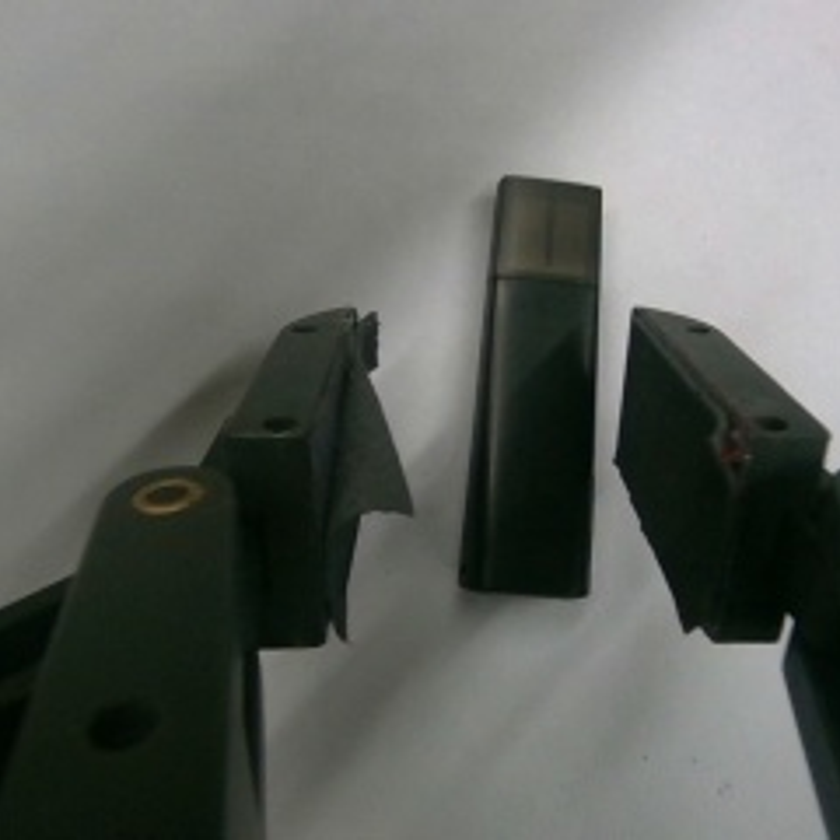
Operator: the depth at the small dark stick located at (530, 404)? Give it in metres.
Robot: Approximately 0.11 metres.
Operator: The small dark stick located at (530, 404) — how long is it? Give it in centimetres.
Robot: Approximately 6 centimetres.
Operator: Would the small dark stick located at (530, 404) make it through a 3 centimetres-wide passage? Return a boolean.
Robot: True
